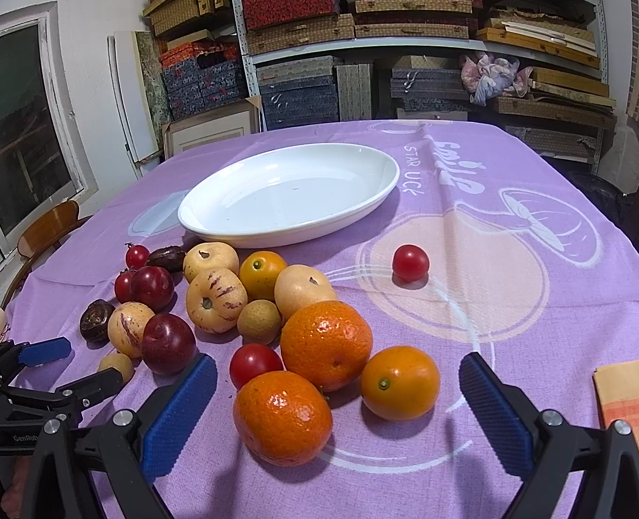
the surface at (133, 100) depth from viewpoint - 48.4 in
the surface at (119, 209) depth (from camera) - 19.9 in
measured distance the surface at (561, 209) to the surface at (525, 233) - 4.1 in
